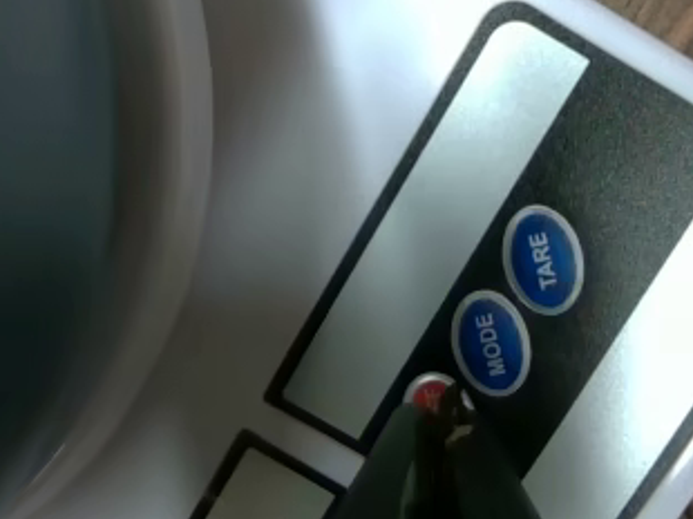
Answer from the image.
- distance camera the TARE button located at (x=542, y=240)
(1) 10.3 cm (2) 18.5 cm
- (1) 10.3 cm
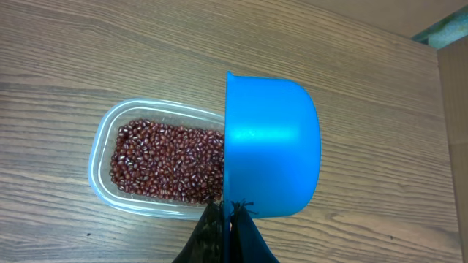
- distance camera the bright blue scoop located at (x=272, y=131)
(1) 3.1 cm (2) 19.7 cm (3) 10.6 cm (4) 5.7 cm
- (3) 10.6 cm
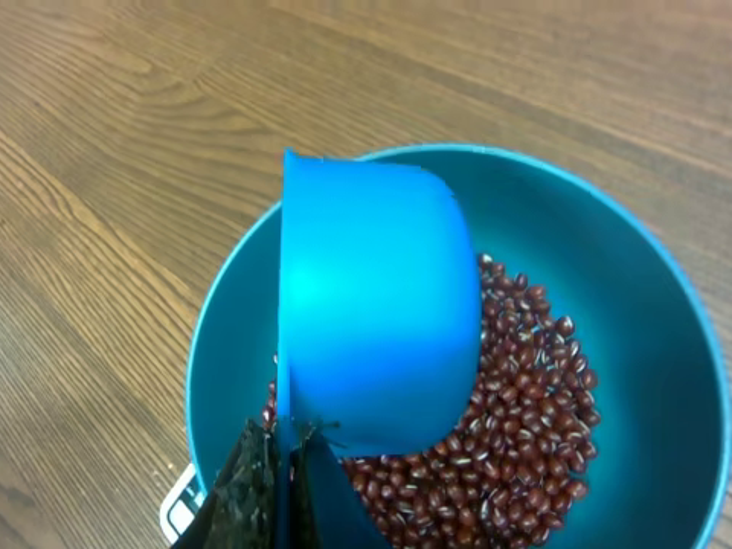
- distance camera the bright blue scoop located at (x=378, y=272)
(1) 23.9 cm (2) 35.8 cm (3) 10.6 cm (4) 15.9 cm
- (3) 10.6 cm
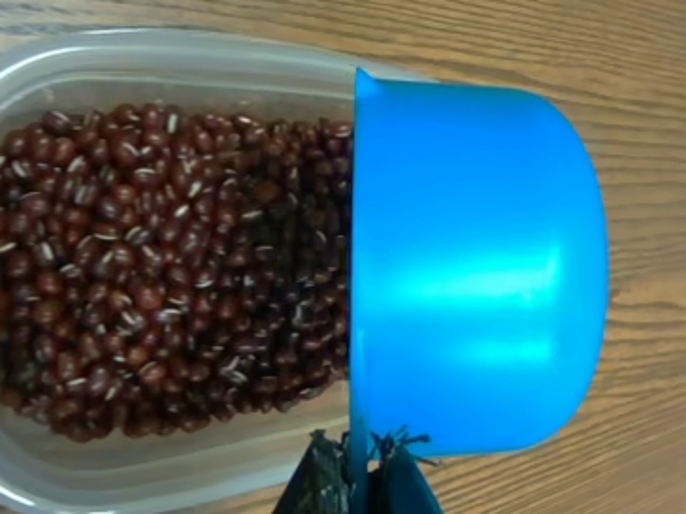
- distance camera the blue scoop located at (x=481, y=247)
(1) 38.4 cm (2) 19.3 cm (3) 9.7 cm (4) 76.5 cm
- (3) 9.7 cm
